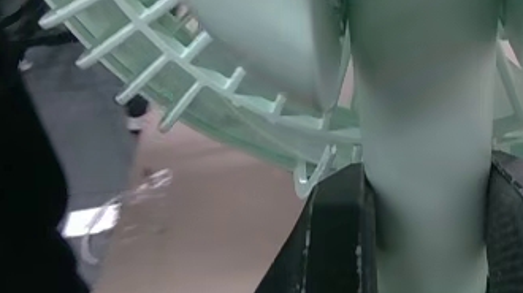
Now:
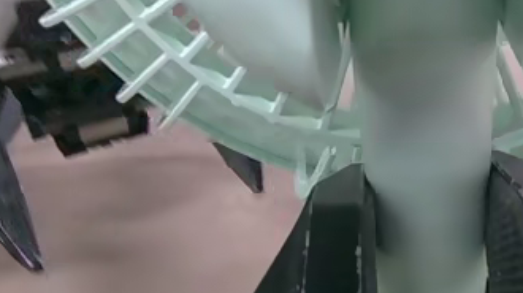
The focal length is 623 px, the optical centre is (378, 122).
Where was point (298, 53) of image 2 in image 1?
moved
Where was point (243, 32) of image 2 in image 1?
moved
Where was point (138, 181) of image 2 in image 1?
hidden
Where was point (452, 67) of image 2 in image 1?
moved
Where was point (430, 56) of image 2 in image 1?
moved
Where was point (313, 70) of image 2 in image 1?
moved
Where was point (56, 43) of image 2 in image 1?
hidden
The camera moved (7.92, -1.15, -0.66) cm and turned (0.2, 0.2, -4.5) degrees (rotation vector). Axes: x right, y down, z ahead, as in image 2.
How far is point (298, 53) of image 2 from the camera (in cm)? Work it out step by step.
Match in image 1: it moved, so can't triangulate
Depth by eye ≈ 6.1 cm
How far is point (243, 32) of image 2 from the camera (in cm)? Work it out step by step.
Match in image 1: it moved, so can't triangulate
Depth by eye ≈ 6.1 cm
